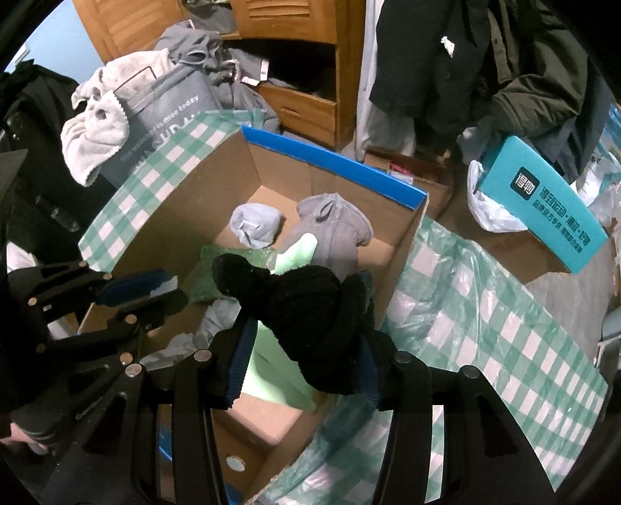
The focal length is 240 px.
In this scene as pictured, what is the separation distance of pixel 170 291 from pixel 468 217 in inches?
23.00

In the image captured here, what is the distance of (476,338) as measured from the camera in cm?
21.8

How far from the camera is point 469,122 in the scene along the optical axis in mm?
353

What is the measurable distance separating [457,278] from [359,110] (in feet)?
1.703

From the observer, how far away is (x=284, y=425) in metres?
0.211

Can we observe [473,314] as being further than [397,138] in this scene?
No

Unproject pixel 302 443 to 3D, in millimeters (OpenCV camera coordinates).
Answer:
(1, 122, 116)

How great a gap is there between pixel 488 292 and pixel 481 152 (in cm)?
33.6

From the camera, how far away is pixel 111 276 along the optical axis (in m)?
0.124

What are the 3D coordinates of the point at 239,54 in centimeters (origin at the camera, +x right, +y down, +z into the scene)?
(-23.3, -74.5, 65.8)

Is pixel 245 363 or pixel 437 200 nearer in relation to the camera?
pixel 245 363

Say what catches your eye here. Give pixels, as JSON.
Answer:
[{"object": "teal carton", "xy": [543, 209]}]

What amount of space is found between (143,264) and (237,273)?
0.601 ft

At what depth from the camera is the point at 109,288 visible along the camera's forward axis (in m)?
0.116

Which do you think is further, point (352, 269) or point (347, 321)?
point (352, 269)

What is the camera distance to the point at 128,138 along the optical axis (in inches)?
14.46

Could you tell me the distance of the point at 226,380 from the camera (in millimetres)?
67

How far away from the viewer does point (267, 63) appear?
2.284 ft
